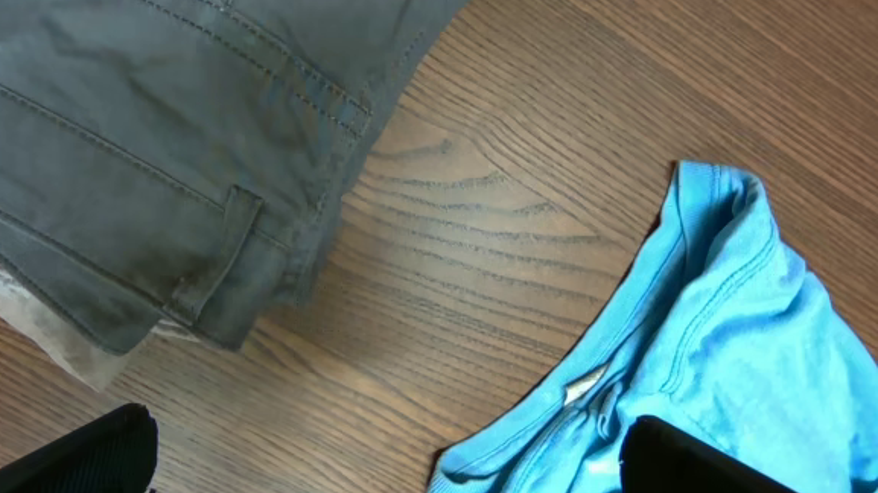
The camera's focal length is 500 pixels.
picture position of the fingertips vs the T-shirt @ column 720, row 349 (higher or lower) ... lower
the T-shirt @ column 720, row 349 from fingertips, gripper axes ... right 172 mm; down 83 mm; forward 139 mm
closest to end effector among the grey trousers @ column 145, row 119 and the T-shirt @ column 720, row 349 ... the grey trousers
